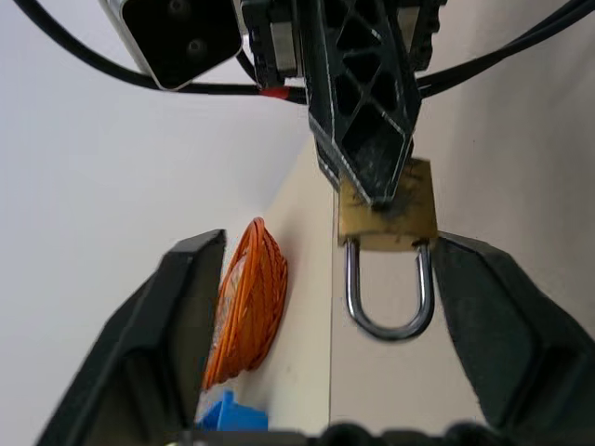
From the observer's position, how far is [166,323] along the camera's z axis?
0.064 meters

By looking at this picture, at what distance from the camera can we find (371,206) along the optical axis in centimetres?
8.7

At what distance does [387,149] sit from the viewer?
0.282 ft

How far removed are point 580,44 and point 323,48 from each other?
16.8 cm

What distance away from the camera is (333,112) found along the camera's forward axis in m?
0.087

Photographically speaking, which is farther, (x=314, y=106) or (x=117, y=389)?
(x=314, y=106)

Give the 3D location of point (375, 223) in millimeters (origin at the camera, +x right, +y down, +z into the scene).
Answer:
(18, 0, 87)

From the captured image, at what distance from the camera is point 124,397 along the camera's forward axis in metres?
0.063

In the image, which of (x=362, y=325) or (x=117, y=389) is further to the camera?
(x=362, y=325)

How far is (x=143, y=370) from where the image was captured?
64mm

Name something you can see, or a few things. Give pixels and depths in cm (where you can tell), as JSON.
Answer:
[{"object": "padlock", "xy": [386, 210], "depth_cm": 8.8}, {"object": "silver shackle", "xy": [388, 295]}]

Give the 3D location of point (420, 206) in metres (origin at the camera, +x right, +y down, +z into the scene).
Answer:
(0.030, -0.004, 0.090)

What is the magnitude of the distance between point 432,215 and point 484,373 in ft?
0.121

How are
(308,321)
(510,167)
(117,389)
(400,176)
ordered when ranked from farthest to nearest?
(308,321), (510,167), (400,176), (117,389)

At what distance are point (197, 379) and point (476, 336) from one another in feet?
0.199

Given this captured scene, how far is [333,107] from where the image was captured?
8.7cm

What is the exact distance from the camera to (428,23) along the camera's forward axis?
0.114m
